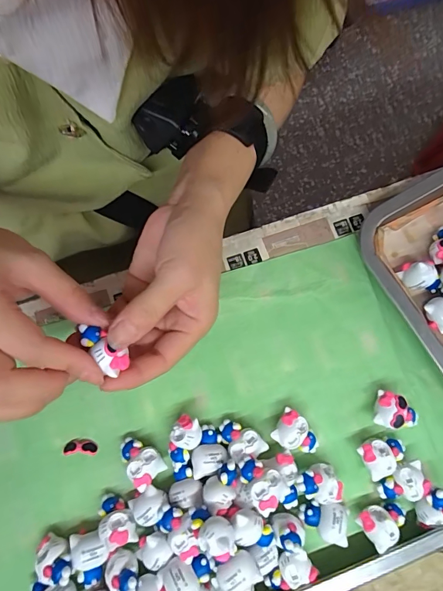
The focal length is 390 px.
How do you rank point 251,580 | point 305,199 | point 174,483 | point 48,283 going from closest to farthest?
point 48,283
point 251,580
point 174,483
point 305,199

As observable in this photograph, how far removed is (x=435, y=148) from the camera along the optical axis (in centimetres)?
117.8

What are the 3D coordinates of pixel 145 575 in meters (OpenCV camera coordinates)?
(-0.050, 0.184, 0.255)

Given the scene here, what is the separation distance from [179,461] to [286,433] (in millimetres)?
77

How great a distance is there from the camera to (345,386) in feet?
1.001

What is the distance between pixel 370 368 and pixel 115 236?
0.270m

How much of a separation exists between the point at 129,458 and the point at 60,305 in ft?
0.412

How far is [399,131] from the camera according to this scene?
1245 mm

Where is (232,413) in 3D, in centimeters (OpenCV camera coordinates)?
(0.9, 8.9, 29.3)

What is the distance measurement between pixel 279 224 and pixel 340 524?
0.739 feet

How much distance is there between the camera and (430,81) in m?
1.311

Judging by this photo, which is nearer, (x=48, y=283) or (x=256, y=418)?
(x=48, y=283)

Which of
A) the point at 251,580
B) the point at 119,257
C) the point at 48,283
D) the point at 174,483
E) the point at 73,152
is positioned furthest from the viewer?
the point at 119,257

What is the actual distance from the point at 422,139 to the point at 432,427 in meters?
1.201

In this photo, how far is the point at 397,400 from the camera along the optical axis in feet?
0.927

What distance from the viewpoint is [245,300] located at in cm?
31.4

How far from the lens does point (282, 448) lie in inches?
11.08

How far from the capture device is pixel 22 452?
0.282 metres

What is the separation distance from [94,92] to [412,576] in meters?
0.376

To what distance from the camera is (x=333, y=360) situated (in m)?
0.307

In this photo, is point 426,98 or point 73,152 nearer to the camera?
point 73,152

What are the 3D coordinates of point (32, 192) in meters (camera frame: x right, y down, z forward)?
(-0.164, -0.090, 0.337)
